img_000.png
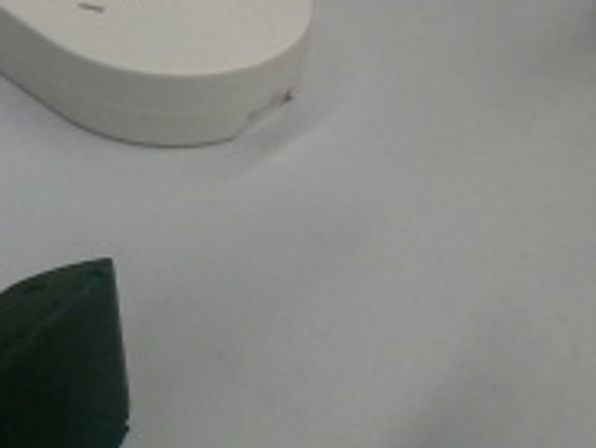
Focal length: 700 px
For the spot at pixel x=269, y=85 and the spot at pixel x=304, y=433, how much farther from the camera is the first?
Around 0.059 metres
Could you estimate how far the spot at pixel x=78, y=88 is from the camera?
Around 0.226 metres
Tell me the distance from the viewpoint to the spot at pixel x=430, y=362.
Around 0.197 metres
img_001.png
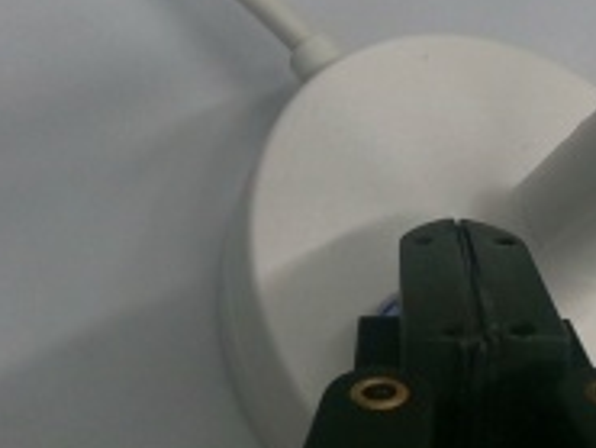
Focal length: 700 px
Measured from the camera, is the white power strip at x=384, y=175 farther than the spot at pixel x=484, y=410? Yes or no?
Yes
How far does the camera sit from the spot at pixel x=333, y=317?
Around 0.105 metres
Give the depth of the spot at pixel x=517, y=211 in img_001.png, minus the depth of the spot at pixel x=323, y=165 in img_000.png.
-0.146 metres
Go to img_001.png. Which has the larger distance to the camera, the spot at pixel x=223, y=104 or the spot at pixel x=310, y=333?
The spot at pixel x=223, y=104
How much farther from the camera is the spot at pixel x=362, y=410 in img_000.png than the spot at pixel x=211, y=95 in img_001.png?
0.031 metres
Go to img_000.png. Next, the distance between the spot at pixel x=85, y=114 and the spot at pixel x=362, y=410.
Around 0.128 metres
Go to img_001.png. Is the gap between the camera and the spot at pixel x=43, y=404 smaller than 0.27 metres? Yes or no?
Yes
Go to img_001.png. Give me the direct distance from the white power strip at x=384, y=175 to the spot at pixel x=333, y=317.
Around 0.028 metres
